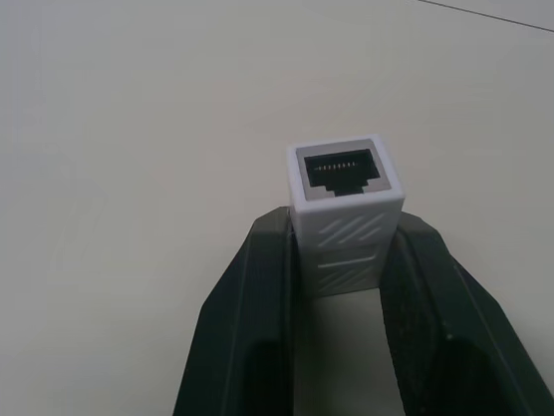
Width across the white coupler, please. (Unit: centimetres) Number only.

2.0

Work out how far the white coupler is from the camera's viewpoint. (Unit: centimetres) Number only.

7.1

